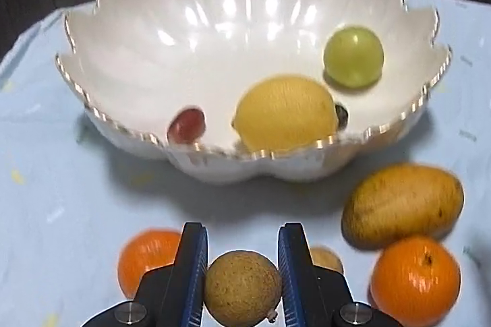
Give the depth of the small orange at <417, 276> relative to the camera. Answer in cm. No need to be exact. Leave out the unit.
17

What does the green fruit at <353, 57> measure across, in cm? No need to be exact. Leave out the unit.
5

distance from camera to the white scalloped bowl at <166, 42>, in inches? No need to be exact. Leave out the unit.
14

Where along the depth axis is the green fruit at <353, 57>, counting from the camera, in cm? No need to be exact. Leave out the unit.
30

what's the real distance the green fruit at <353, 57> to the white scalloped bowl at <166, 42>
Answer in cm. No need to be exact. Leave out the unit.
17

